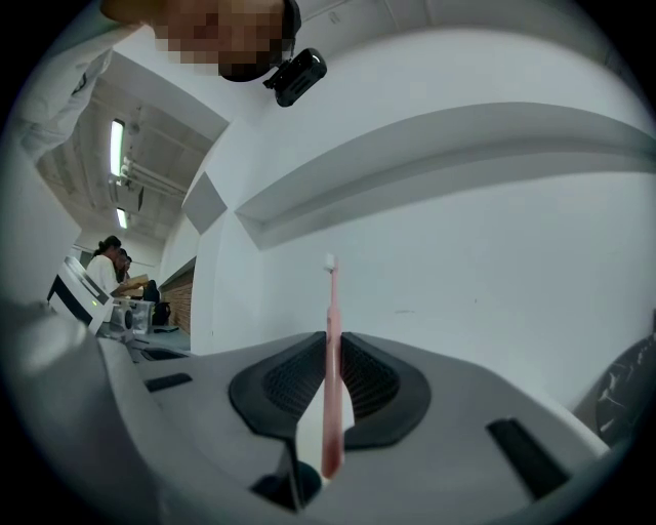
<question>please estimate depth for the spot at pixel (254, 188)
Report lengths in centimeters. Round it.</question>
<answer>52 centimeters.</answer>
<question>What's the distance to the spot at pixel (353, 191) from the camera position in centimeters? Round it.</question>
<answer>49 centimeters.</answer>
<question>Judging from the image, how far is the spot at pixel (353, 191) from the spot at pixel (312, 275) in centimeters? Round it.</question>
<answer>31 centimeters.</answer>
